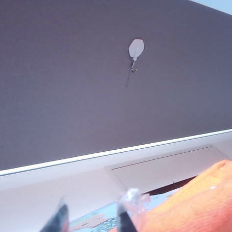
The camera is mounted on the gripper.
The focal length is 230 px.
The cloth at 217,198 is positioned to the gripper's right.
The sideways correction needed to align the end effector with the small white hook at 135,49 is 1.6 inches to the right.
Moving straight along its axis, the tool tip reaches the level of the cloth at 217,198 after 2.0 inches.
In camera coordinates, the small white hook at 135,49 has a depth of 15.5 inches.
